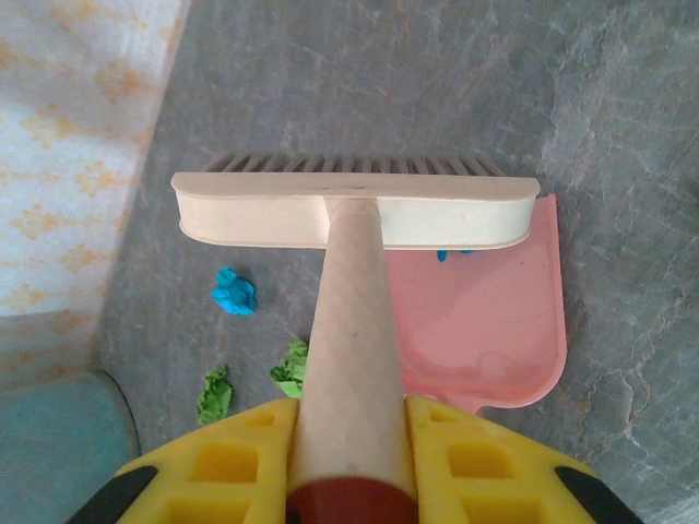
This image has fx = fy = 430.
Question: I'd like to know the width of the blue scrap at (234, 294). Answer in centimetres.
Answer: That'd be about 5.1 centimetres.

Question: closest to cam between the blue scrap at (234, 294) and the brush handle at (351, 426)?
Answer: The brush handle, it seems.

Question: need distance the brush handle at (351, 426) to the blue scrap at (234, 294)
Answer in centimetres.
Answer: I get 38.6 centimetres.

